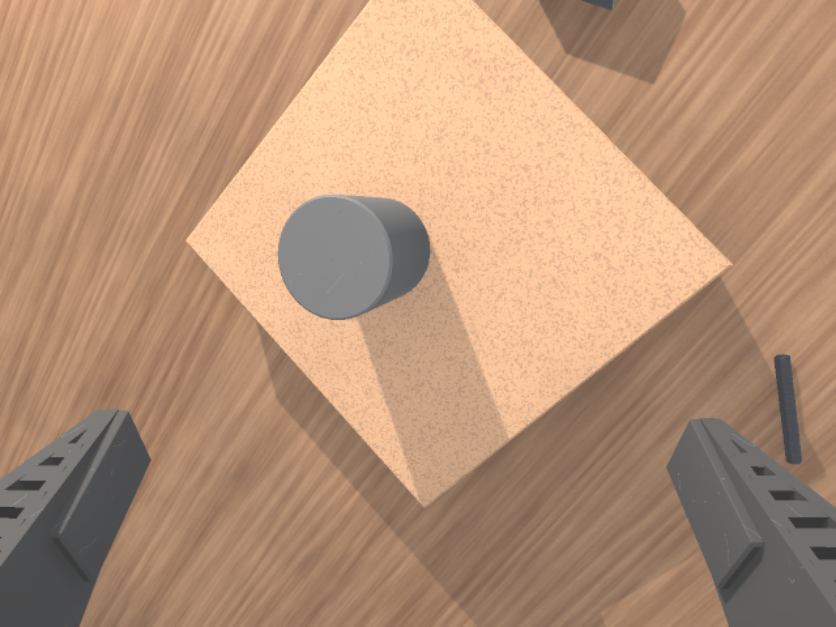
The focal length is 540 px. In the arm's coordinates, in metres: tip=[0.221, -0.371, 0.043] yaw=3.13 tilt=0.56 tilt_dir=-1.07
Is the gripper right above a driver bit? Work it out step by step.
Driver bit: at (788, 409)
Going straight down, the gripper lands at: (474, 355)
Gap right in the image ≈ 0.099 m
Gap up in the image ≈ -0.015 m
Image right, in the arm's axes = (cos(yaw), sin(yaw)) = (cos(3.13), sin(3.13)) = (-1.000, 0.012)
Image up, in the arm's axes = (-sin(yaw), cos(yaw)) = (-0.012, -1.000)
Move = gap right · image right + gap up · image up = 0.099 · (-1.000, 0.012) + (-0.015) · (-0.012, -1.000) = (-0.099, 0.016) m
Goal = tip + move = (0.221, -0.371) + (-0.099, 0.016) = (0.122, -0.355) m
Length of the move = √((-0.099)² + 0.016²) = 0.100 m
Lined up (within 0.02 m)? 0.100 ≥ 0.02, so no
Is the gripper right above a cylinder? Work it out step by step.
Cylinder: at (352, 254)
Going straight down, the gripper lands at: (474, 355)
Gap right in the image ≈ -0.026 m
Gap up in the image ≈ 0.035 m
Image right, in the arm's axes = (cos(yaw), sin(yaw)) = (cos(3.13), sin(3.13)) = (-1.000, 0.012)
Image up, in the arm's axes = (-sin(yaw), cos(yaw)) = (-0.012, -1.000)
Move = gap right · image right + gap up · image up = -0.026 · (-1.000, 0.012) + 0.035 · (-0.012, -1.000) = (0.026, -0.035) m
Goal = tip + move = (0.221, -0.371) + (0.026, -0.035) = (0.247, -0.406) m
Length of the move = √(0.026² + (-0.035)²) = 0.044 m
Lined up (within 0.02 m)? 0.044 ≥ 0.02, so no
